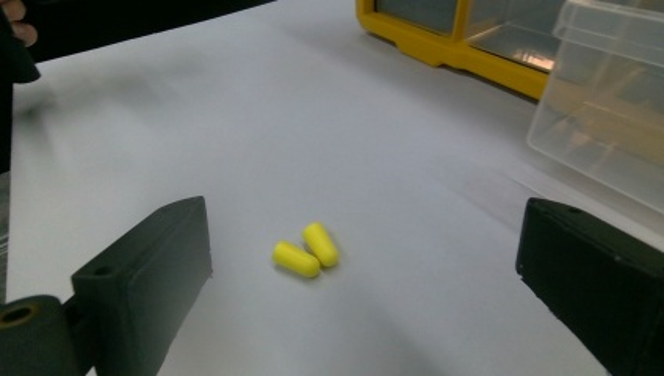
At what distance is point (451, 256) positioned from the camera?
177 mm

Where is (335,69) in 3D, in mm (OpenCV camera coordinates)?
(4, -117, 338)

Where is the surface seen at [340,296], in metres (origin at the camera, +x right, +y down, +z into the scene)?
(0.004, 0.054, 0.167)

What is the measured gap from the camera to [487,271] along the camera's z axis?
169 mm

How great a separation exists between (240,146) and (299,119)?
53 mm

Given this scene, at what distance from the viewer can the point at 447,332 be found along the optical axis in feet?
0.49

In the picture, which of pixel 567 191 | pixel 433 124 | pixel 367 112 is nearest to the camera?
pixel 567 191

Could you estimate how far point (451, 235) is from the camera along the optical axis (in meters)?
0.19

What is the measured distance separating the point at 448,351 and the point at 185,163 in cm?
21.0

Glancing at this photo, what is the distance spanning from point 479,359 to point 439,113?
18.5cm

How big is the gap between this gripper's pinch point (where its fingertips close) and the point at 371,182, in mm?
111

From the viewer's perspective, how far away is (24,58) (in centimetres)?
29.8

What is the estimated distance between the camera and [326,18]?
0.45m

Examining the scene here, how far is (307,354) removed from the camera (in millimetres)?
149

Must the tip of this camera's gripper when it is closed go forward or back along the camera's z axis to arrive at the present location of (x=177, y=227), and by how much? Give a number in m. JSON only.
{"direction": "back", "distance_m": 0.037}

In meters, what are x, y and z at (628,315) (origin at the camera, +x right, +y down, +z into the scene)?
(0.056, 0.024, 0.064)

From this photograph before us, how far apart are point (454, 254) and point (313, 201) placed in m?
0.09

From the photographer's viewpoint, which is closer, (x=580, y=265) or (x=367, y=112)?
(x=580, y=265)

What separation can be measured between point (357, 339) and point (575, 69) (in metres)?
0.16

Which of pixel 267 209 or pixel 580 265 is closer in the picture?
pixel 580 265

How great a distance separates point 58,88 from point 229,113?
0.707 feet

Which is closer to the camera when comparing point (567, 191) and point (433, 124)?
point (567, 191)

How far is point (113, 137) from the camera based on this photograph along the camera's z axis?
0.28 m

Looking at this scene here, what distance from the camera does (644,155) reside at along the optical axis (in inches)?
6.12

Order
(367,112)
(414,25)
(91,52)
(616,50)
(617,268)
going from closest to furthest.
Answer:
(617,268) < (616,50) < (367,112) < (414,25) < (91,52)

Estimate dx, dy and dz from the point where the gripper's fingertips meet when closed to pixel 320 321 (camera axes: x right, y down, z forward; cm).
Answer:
(-1.4, 5.6, 4.6)

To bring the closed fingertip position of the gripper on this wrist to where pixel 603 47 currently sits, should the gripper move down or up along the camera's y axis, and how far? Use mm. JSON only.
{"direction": "up", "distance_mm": 62}
